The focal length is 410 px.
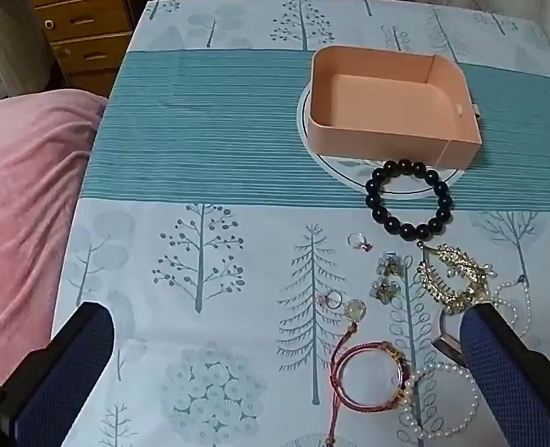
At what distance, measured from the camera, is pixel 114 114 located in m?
0.447

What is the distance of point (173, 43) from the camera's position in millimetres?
503

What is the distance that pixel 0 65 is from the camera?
3.451ft

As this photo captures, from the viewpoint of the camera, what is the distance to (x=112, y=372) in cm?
32.0

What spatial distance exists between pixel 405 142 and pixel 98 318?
0.345 m

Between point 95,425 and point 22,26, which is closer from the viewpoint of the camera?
point 95,425

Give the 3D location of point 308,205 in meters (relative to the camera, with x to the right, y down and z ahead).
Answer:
(0.032, -0.017, 0.391)

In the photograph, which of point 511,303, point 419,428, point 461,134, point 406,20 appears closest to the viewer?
point 419,428

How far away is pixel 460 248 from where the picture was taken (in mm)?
368

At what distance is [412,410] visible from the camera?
11.93 inches

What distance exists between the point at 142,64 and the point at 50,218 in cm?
27.2

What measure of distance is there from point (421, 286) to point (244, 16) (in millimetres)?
430

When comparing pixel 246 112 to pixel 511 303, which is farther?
pixel 246 112

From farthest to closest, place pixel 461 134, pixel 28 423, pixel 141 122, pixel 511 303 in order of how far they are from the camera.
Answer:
pixel 141 122
pixel 461 134
pixel 511 303
pixel 28 423

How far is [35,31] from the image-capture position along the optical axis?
1.143 metres

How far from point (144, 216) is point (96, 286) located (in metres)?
0.084

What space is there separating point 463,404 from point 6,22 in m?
1.474

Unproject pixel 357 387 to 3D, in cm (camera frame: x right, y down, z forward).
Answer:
(6.7, 13.6, 31.5)

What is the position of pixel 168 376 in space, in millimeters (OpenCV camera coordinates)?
(-89, 129, 320)

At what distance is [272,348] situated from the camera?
1.087ft

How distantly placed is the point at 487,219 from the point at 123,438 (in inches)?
15.72

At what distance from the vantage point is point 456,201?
391 mm
